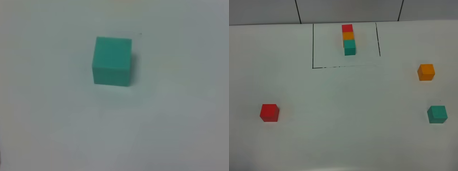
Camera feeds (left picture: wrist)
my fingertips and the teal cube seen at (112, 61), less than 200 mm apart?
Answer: No
